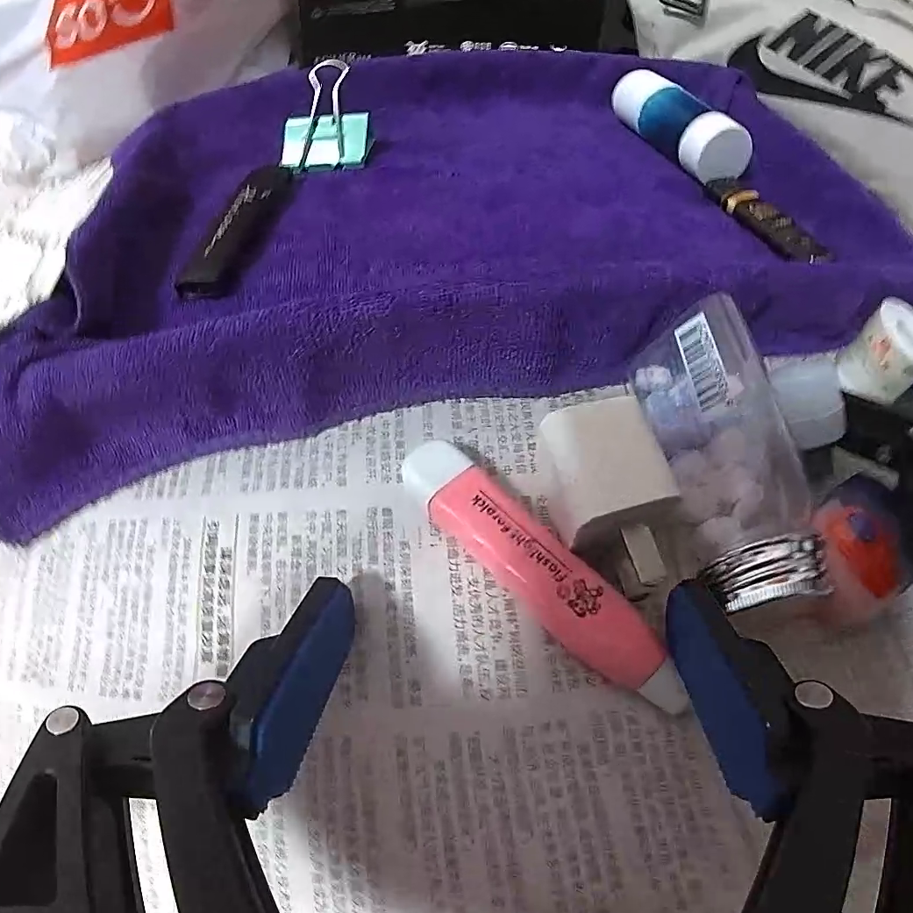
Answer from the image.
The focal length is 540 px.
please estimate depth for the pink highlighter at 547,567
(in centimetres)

12 cm

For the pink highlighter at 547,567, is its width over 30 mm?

no

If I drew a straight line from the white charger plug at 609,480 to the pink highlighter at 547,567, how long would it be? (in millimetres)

23 mm

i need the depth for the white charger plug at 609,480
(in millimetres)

115 mm

